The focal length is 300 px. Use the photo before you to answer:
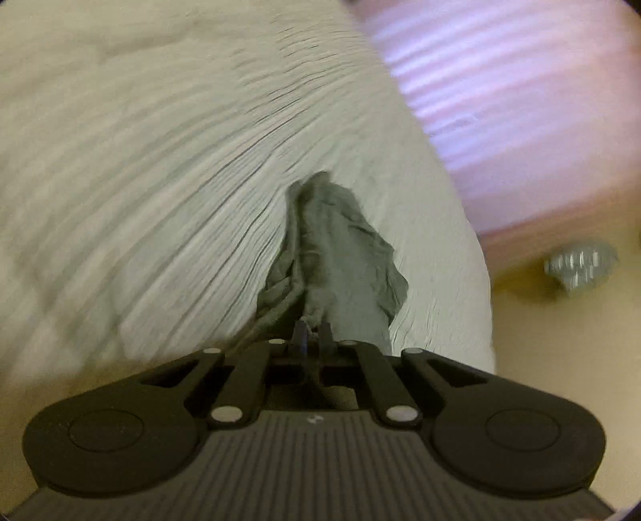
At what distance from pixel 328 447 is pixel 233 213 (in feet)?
0.68

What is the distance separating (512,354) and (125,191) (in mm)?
2348

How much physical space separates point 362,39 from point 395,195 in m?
0.66

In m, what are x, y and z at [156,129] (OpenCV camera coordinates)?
(-0.123, -0.100, 0.185)

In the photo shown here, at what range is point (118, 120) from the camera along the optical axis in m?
0.16

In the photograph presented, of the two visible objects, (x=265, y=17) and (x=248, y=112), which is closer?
(x=248, y=112)

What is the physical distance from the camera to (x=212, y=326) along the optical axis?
0.19m

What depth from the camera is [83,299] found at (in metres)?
0.13

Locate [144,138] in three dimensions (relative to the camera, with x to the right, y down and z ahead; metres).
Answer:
(-0.126, -0.089, 0.175)

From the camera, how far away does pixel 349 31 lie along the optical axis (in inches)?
27.17

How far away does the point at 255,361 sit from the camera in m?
0.09

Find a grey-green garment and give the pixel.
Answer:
(341,261)

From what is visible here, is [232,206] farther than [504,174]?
No

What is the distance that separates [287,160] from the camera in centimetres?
30.8

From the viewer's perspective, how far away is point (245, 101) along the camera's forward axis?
274mm

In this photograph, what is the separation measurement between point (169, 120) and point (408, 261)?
43.2cm

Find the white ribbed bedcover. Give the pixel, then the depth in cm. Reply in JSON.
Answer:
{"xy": [160, 200], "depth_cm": 17.9}

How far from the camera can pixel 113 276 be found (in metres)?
0.14

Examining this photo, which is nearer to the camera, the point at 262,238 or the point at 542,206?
the point at 262,238
